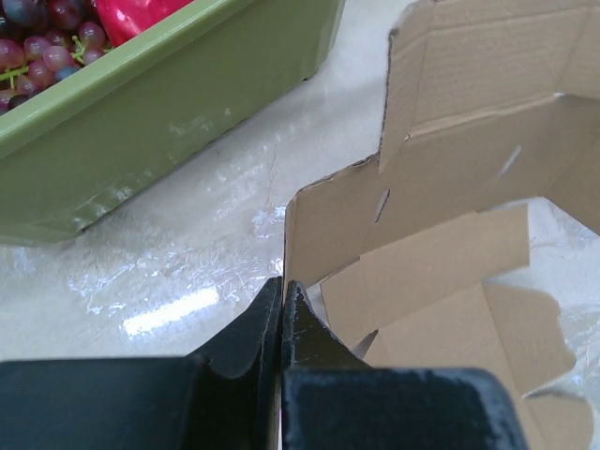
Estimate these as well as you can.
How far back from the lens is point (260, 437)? 6.6 centimetres
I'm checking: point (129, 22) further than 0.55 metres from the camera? No
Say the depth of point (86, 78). 15.2 centimetres
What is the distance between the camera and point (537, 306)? 29.3 centimetres
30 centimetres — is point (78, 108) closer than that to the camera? Yes
